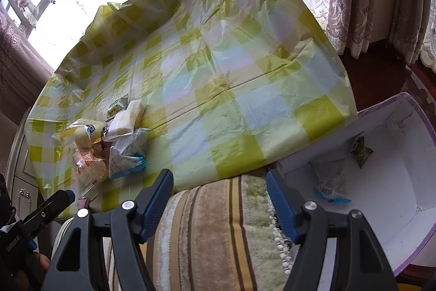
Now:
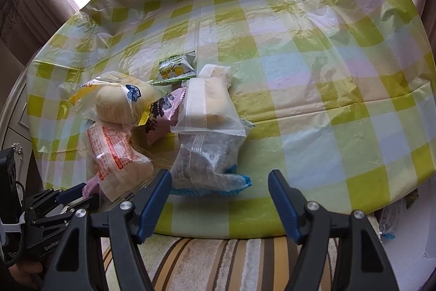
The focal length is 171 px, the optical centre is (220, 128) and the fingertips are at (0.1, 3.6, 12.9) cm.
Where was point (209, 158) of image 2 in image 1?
[120, 149]
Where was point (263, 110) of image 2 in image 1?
[160, 120]
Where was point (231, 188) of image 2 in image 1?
[135, 164]
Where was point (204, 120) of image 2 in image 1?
[116, 132]
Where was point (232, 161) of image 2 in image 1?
[135, 150]
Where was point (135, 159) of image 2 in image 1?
[94, 160]
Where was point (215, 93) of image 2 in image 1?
[124, 117]
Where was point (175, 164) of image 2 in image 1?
[110, 158]
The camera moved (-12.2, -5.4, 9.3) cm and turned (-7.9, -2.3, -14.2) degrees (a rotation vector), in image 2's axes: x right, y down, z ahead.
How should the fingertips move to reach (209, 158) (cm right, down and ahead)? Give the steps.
Same point in image 1: (120, 149)
Lens distortion: too large to triangulate
Depth ≈ 11.9 cm
Right of the camera = (x - centre x) · depth / focal length = (209 - 220) · 11.9 / 171 = -0.8 cm
Down from the camera = (y - centre y) · depth / focal length = (158 - 128) · 11.9 / 171 = 2.1 cm
From the fingertips = (right, down, depth) - fingertips = (-0.8, 2.1, 11.9) - (0.1, 3.6, 12.9) = (-0.9, -1.5, -1.0) cm
Between the fingers? maybe
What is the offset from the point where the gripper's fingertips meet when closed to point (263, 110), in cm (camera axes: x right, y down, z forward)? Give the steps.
Same point in image 1: (160, 120)
Lens distortion: small
With the camera's turn undone = (160, 120) rotated by (7.9, 2.3, 14.2) degrees = (173, 83)
Parallax in x = 173 - 263 = -90 px
Pixels from centre = 173 - 220 = -47 px
Depth = (focal length · move right - pixels from centre · move ahead) / parallax = (171 · (-12.2) - (-47) · 9.3) / (-90) = (-2086.2 - (-437.1)) / (-90) = -1649.1 / (-90) = 18.3 cm
Right of the camera = (x - centre x) · depth / focal length = (263 - 220) · 18.3 / 171 = 4.6 cm
Down from the camera = (y - centre y) · depth / focal length = (110 - 128) · 18.3 / 171 = -1.9 cm
From the fingertips = (right, down, depth) - fingertips = (4.6, -1.9, 18.3) - (0.1, 3.6, 12.9) = (4.5, -5.5, 5.4) cm
Between the fingers? no
